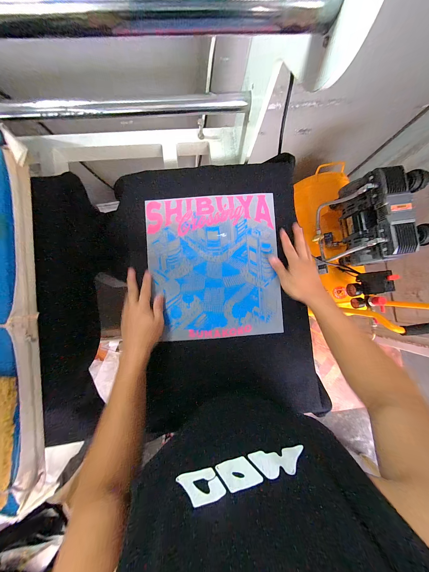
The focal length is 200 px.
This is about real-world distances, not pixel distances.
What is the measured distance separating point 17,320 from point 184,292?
27.8cm

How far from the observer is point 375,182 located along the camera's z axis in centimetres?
59.7

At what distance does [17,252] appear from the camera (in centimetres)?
32.1

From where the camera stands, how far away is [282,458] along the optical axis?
0.225 m

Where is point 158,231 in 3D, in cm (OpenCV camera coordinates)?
(-12.7, -12.5, 44.3)

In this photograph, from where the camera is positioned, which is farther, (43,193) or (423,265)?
(423,265)

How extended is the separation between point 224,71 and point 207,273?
540 mm

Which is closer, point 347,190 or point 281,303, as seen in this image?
point 281,303

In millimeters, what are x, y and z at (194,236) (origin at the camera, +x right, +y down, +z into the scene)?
(-46, -112, 440)

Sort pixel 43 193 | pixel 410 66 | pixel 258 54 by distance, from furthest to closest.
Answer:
pixel 410 66, pixel 258 54, pixel 43 193

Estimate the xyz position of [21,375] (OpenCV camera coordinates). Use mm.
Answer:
(-304, 142, 308)

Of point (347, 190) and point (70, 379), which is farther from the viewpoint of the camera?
point (347, 190)

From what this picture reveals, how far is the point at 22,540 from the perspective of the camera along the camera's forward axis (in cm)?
83.7

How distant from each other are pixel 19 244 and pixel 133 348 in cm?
25.8

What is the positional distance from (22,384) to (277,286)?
492mm

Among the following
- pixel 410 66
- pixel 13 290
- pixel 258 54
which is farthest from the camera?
pixel 410 66

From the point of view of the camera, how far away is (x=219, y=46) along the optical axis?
477 mm

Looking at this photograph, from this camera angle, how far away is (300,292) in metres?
0.415

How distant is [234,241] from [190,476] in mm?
398

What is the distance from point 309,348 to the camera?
460 mm

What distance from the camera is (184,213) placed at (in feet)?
1.460

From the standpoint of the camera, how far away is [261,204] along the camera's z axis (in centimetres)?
45.4

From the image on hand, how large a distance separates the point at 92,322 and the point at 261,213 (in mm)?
503
